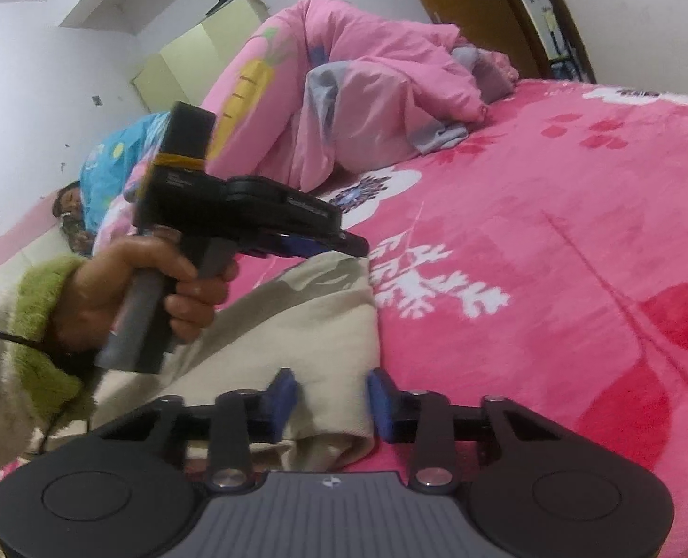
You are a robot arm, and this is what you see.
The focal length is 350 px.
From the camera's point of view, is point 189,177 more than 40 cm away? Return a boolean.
false
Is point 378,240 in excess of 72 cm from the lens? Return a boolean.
false
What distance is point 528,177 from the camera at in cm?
32.2 cm
